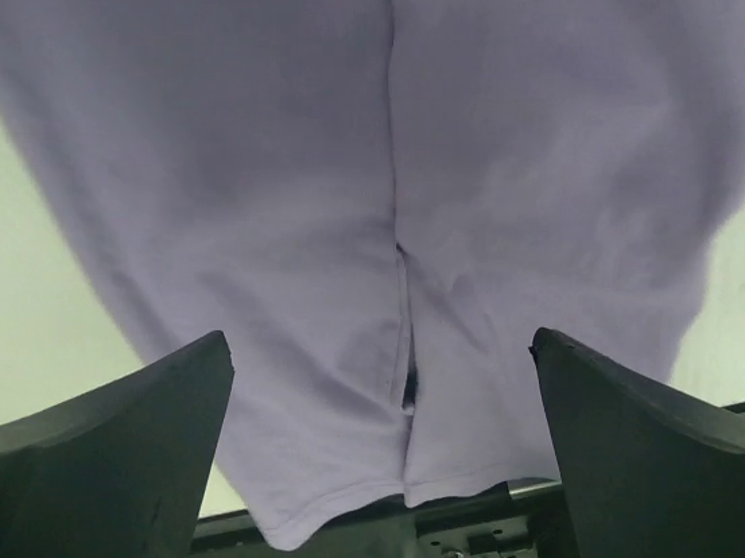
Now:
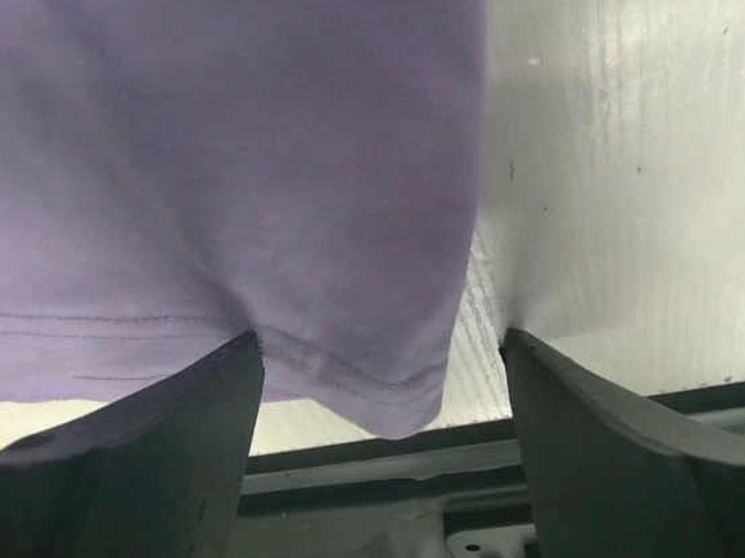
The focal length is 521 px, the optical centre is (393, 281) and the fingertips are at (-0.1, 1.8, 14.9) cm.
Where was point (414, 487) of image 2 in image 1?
[395, 508]
